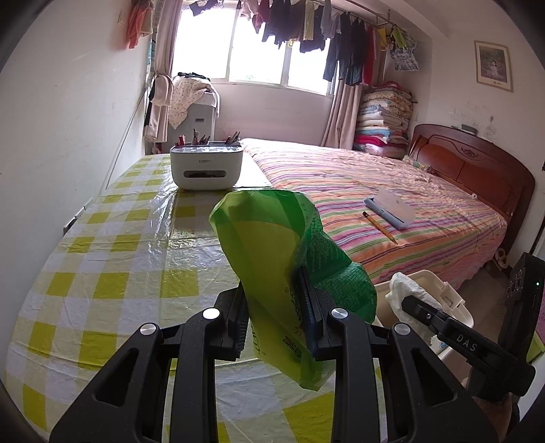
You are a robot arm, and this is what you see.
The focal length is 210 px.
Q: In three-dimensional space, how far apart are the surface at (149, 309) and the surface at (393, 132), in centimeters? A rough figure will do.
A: roughly 286 cm
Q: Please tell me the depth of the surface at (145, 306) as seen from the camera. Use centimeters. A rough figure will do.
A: Maybe 22 cm.
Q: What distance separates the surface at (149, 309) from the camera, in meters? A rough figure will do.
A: It's about 0.22 m away.
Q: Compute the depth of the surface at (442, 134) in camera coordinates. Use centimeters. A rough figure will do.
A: Estimated at 166 cm.
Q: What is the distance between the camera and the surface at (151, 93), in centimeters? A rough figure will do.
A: Roughly 115 cm from the viewpoint.
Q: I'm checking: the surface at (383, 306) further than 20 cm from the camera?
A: yes
